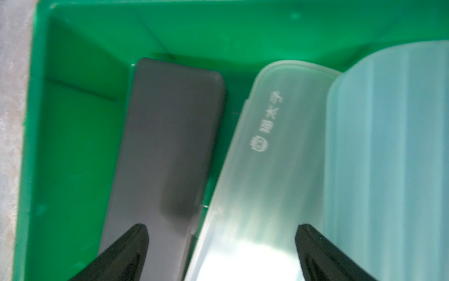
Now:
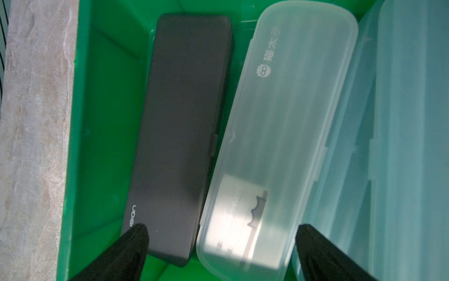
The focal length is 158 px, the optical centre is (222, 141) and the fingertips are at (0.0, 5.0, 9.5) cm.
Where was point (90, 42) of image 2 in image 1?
[44, 96]
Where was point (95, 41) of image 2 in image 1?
[53, 94]
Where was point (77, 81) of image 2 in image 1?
[28, 133]
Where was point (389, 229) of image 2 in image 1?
out of view
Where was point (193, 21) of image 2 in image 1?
[179, 72]
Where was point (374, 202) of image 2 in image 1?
out of view
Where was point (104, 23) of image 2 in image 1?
[65, 73]
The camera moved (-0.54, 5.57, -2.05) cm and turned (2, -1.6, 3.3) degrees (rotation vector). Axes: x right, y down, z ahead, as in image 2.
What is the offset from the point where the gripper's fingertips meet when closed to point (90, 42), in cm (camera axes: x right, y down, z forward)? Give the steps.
Same point in image 1: (44, 96)
Lens distortion: small
With the camera's turn undone = (44, 96) rotated by (-2, 1.6, -3.3) degrees = (53, 113)
Shift in y = 113 − 42 = 71 px
Pixels from centre = 113 − 141 = -28 px
Depth = (focal length × move down − pixels from centre × move ahead) / shift = (158 × 5.57 − (-28) × (-2.05)) / 71 = (880.06 − 57.4) / 71 = 822.66 / 71 = 11.6 cm
Right of the camera ≈ -9.8 cm
Down from the camera ≈ -6.9 cm
From the fingertips = (right, down, depth) − fingertips = (-9.8, -6.9, 11.6) − (0.0, 5.0, 9.5) = (-9.8, -11.9, 2.1) cm
If I closed now, would that point be between the fingertips? no
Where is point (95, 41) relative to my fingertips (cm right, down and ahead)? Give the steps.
Same point in image 1: (53, 94)
Lens distortion: small
With the camera's turn undone = (53, 94) rotated by (-2, 1.6, -3.3) degrees = (61, 110)
Shift in y = 110 − 41 = 69 px
Pixels from centre = 110 − 141 = -31 px
Depth = (focal length × move down − pixels from centre × move ahead) / shift = (158 × 5.57 − (-31) × (-2.05)) / 69 = (880.06 − 63.55) / 69 = 816.51 / 69 = 11.8 cm
Right of the camera ≈ -9.5 cm
Down from the camera ≈ -7.0 cm
From the fingertips = (right, down, depth) − fingertips = (-9.5, -7.0, 11.8) − (0.0, 5.0, 9.5) = (-9.5, -12.0, 2.3) cm
If I closed now, would that point be between the fingertips? no
